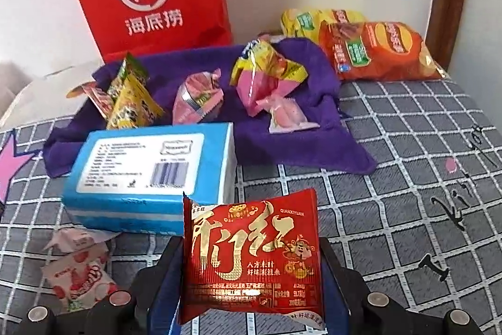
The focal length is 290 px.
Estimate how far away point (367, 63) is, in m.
0.37
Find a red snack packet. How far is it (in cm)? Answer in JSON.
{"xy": [249, 256], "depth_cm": 9.8}
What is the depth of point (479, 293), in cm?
17.8
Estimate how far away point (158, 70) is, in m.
0.43
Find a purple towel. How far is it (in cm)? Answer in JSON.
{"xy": [330, 148], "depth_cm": 27.7}
